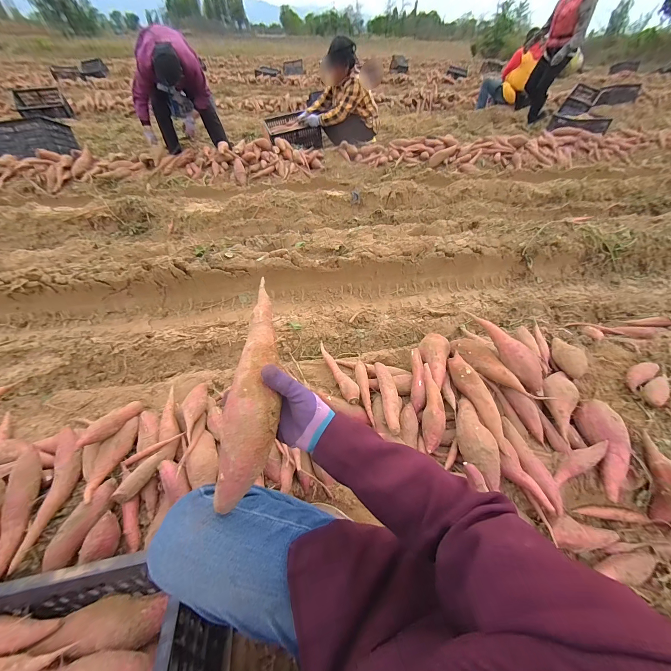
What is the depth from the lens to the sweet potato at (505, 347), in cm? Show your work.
Edges: (467, 312), (542, 395)
Actual span across the line of sight ~ 33.0 cm
Span in pixels = sqrt((542 - 467)**2 + (395 - 312)**2) = 112 px
Focal length ~ 290 px
Depth = focal length * actual span / span in pixels = 290 * 33.0 / 112 = 85.4 cm
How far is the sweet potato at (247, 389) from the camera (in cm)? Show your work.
Edges: (262, 277), (234, 507)
Actual span across the line of sight ~ 29.5 cm
Span in pixels = sqrt((262 - 234)**2 + (507 - 277)**2) = 232 px
Depth = focal length * actual span / span in pixels = 290 * 29.5 / 232 = 36.9 cm
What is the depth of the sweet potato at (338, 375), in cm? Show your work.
Edges: (322, 343), (352, 404)
Actual span across the line of sight ~ 21.2 cm
Span in pixels = sqrt((352 - 322)**2 + (404 - 343)**2) = 68 px
Depth = focal length * actual span / span in pixels = 290 * 21.2 / 68 = 90.4 cm
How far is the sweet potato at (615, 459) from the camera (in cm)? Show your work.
Edges: (579, 404), (620, 498)
Actual span across the line of sight ~ 25.3 cm
Span in pixels = sqrt((620 - 579)**2 + (498 - 404)**2) = 103 px
Depth = focal length * actual span / span in pixels = 290 * 25.3 / 103 = 71.2 cm
